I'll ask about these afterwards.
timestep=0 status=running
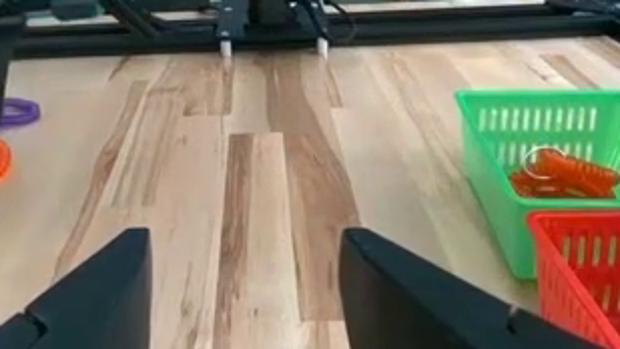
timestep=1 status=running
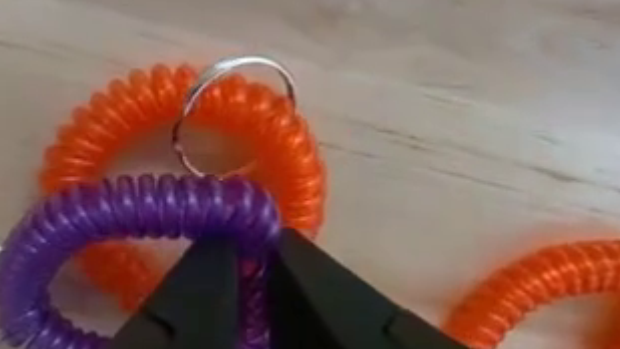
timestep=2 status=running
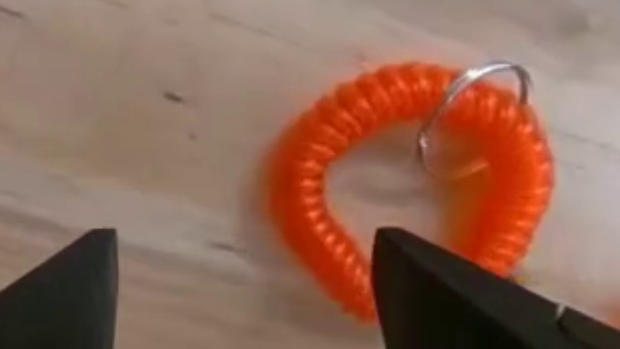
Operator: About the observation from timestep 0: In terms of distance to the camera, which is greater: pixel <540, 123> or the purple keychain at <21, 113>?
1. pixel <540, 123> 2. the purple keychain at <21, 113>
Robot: 2.
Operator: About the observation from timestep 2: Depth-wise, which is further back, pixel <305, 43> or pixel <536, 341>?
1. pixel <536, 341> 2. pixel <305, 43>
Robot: 2.
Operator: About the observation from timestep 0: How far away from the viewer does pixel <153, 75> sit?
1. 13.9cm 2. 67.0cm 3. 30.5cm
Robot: 2.
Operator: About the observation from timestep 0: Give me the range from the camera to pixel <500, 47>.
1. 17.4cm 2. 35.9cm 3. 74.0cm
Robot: 3.
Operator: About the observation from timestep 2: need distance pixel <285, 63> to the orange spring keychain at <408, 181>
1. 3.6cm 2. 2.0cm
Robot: 1.
